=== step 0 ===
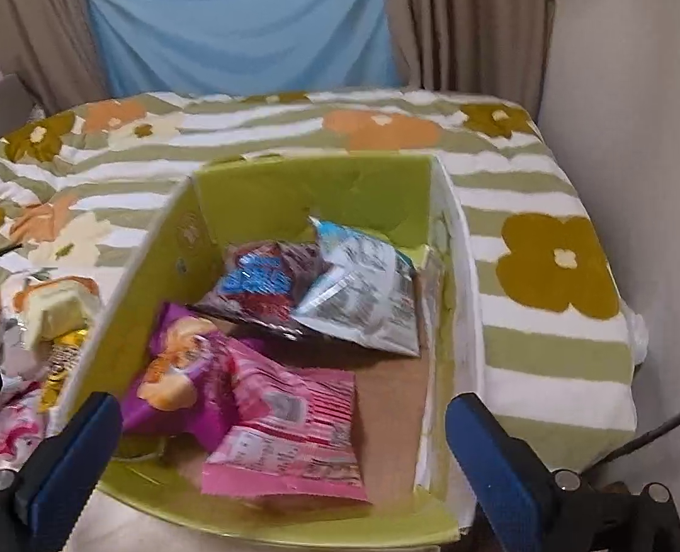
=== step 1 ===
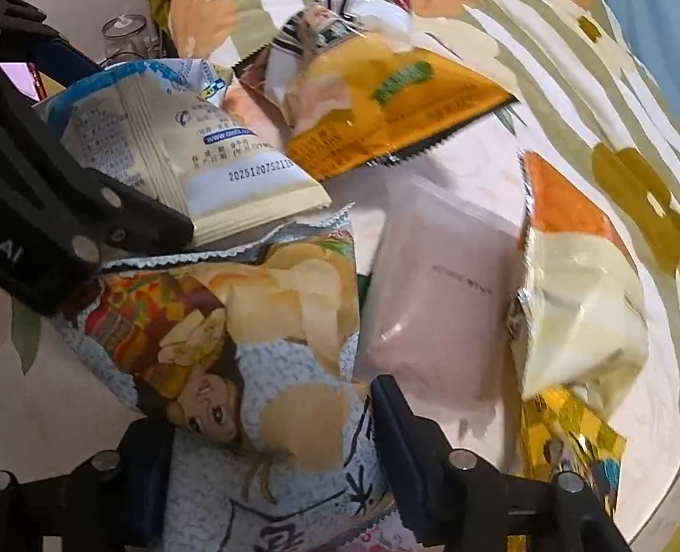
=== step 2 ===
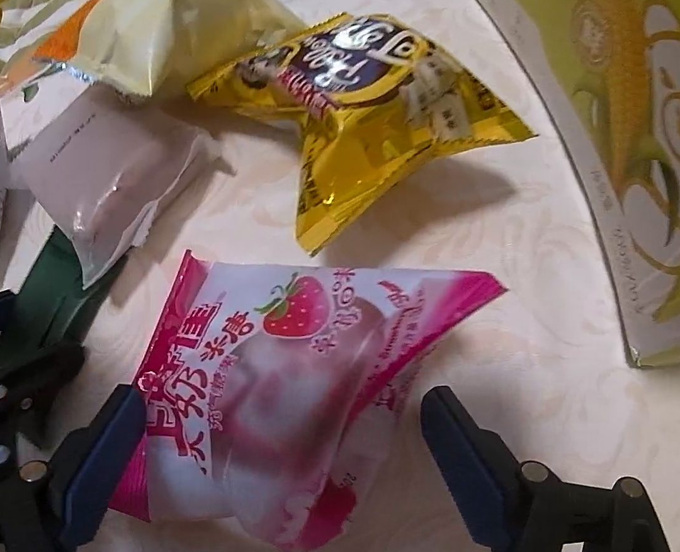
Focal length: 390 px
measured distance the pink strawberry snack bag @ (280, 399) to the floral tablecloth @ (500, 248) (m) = 0.099
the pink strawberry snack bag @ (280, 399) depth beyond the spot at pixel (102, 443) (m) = 0.020
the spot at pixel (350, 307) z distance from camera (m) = 0.092
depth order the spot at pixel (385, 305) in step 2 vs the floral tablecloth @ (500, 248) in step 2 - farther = floral tablecloth @ (500, 248) in step 2
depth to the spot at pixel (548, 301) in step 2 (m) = 0.132
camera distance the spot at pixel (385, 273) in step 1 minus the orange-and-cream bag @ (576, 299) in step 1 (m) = 0.029
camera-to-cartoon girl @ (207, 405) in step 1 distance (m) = 0.074
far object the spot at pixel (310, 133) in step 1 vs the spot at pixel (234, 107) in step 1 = spot at pixel (234, 107) in step 1
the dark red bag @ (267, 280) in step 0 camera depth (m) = 0.318
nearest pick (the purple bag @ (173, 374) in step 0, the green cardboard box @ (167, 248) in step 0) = purple bag
